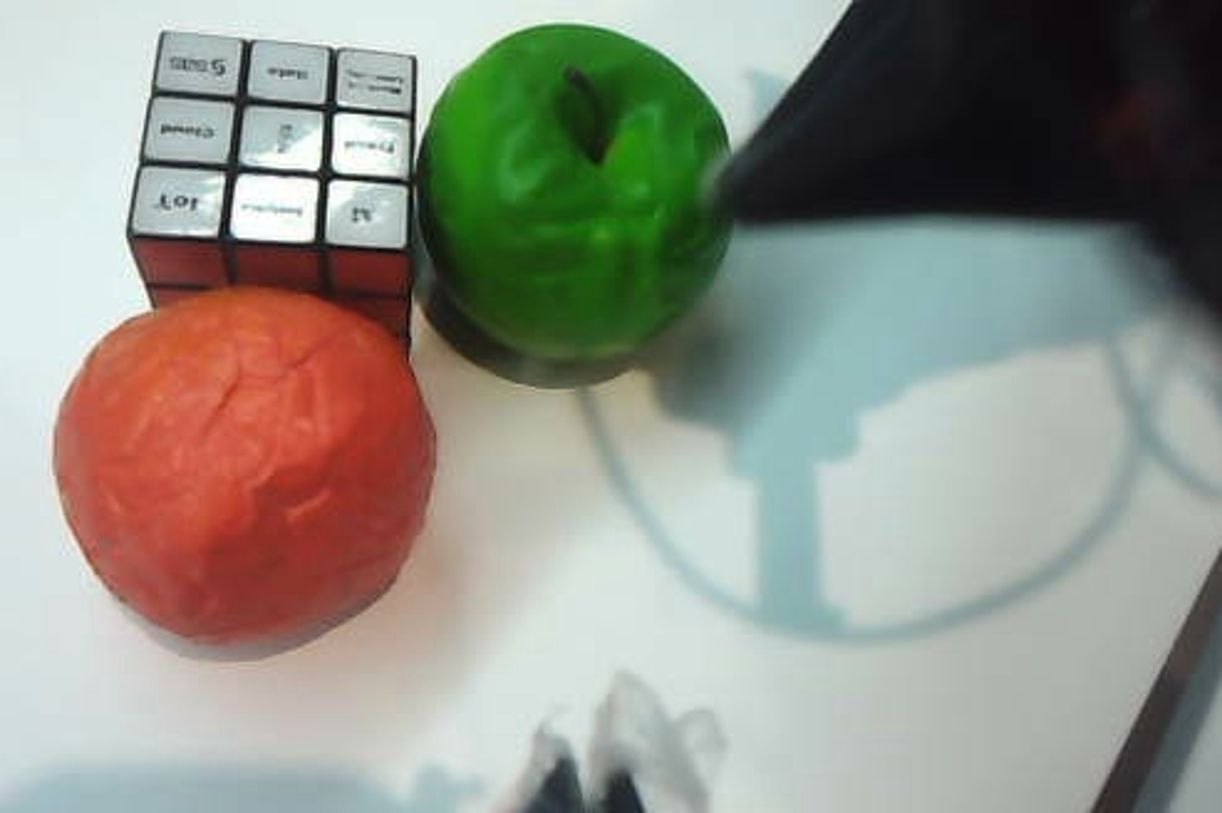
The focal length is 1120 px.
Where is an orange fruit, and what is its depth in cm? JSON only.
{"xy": [246, 442], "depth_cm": 20.4}
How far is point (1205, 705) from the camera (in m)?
0.307
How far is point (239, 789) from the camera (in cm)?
24.1
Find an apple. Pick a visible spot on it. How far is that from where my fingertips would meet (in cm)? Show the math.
Where the fingertips would meet: at (585, 811), depth ≈ 9.5 cm
Apple: at (571, 152), depth ≈ 25.3 cm
Forward = object depth − fingertip depth = 25.3 − 9.5 = 15.8 cm
Right of the fingertips ≈ -1.9 cm
Down from the fingertips ≈ -8.5 cm
Distance = √(forward² + right² + down²) = √(15.8² + (-1.9)² + (-8.5)²) = 18.0 cm
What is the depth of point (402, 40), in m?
0.343
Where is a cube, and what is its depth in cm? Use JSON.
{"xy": [273, 169], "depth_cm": 24.6}
